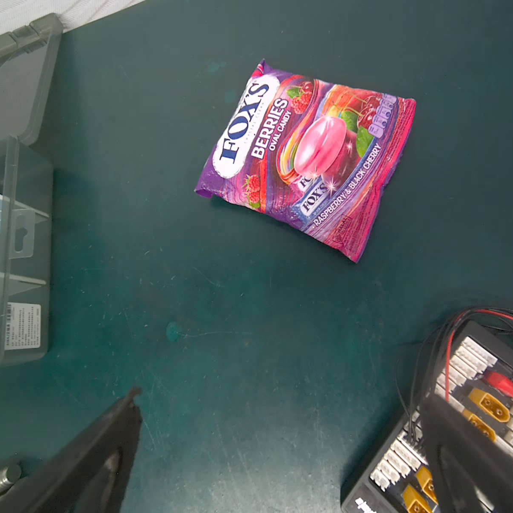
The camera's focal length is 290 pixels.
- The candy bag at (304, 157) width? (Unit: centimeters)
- about 14.1 cm
